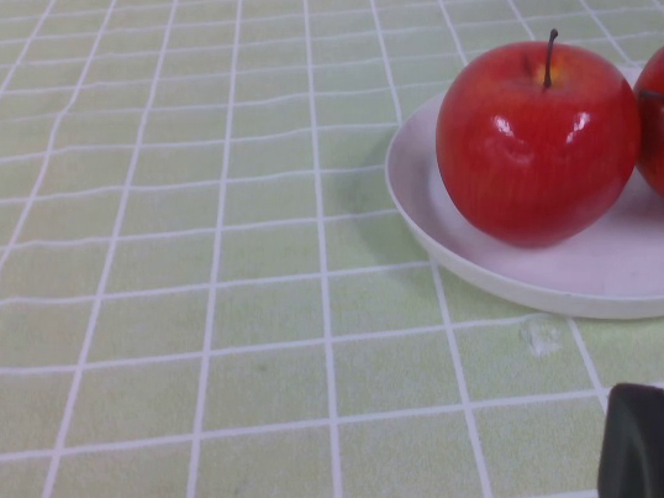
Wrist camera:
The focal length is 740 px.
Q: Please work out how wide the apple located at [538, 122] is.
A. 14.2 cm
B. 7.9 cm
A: B
